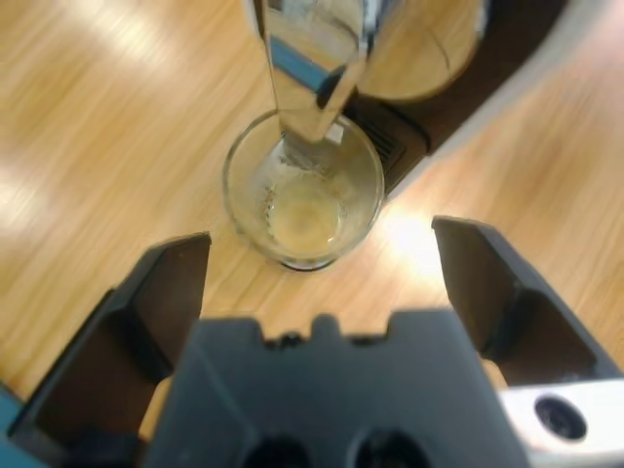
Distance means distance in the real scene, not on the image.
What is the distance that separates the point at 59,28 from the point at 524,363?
1.266 ft

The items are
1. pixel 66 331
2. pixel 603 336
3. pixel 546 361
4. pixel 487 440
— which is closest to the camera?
pixel 487 440

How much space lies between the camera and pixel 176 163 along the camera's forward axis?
9.14 inches

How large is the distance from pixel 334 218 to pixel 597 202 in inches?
9.55

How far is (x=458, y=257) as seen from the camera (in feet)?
0.34

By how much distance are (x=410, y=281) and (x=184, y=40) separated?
0.905ft

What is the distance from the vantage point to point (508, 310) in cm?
7.6

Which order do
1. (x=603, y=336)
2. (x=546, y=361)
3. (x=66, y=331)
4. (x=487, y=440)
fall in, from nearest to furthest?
(x=487, y=440) < (x=546, y=361) < (x=66, y=331) < (x=603, y=336)

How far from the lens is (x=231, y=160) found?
0.12m

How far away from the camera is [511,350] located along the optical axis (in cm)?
8.0

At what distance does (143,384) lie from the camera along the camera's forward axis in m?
0.08

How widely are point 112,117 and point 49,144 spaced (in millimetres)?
54

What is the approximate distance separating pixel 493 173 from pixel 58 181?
14.09 inches

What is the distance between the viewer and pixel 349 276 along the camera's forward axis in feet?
0.77

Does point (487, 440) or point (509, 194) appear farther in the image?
point (509, 194)

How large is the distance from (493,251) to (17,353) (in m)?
0.32

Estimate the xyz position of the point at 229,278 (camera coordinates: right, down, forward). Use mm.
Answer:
(-70, 20, 227)

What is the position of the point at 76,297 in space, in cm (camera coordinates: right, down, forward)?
(-18.4, 3.4, 21.9)

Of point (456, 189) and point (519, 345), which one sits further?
point (456, 189)

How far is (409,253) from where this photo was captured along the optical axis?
0.24 metres

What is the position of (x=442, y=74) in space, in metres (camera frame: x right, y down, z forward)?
(0.036, -0.052, 0.083)

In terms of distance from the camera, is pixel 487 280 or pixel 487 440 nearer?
pixel 487 440

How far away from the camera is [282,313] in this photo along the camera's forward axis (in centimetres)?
22.8
